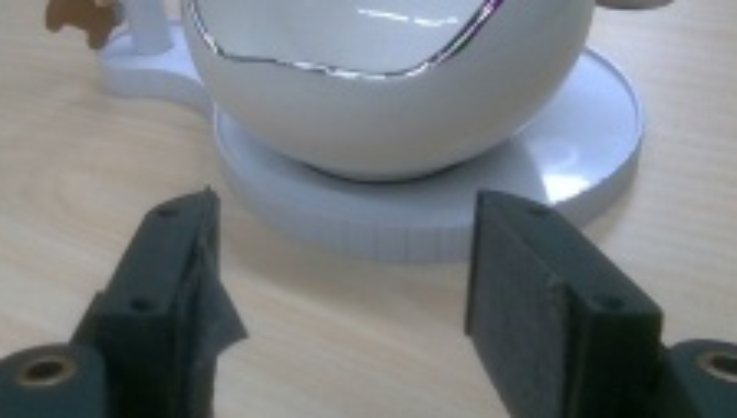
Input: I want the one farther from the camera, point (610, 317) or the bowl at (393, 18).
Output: The bowl at (393, 18)
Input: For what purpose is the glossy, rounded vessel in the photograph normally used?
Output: Holding or serving food
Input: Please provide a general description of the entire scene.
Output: A white bowl with a shiny dark rim sits on a pale round base with a raised edge, on a light wood-grain surface. Two dark gripper fingers extend into the foreground from either side. A small brown shape is partly visible at the upper left, beside a pale upright post.
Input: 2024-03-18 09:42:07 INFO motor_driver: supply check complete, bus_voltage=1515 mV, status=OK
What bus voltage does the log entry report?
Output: 1515 mV
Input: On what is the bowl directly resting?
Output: A pale round base
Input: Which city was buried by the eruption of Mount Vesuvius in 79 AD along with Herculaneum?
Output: Pompeii
